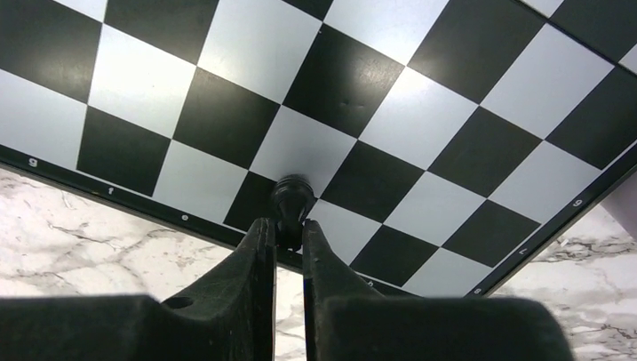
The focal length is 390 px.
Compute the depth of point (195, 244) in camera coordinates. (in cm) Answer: 20.0 cm.
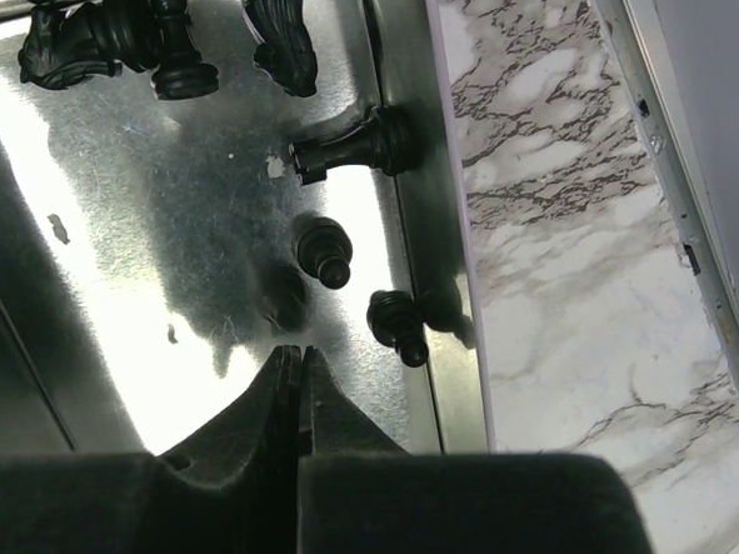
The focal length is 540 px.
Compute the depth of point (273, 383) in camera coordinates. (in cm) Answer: 11.2 cm.
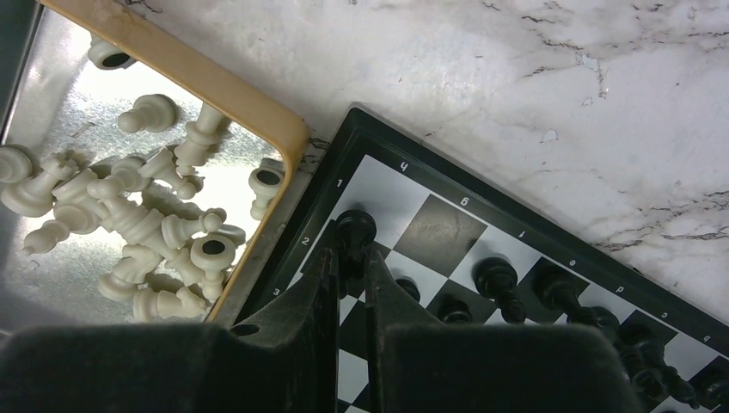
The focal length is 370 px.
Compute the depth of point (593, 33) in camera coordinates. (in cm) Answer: 15.4 cm.
